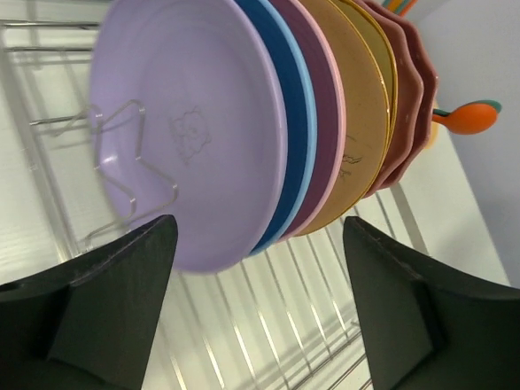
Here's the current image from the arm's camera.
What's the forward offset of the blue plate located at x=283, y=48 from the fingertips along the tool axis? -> Around 8.9 centimeters
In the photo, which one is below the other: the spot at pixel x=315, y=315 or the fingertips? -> The spot at pixel x=315, y=315
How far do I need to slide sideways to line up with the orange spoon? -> Right: 19.7 centimeters
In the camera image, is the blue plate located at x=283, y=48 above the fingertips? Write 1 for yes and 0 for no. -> 1
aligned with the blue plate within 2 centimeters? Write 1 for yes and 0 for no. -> 0
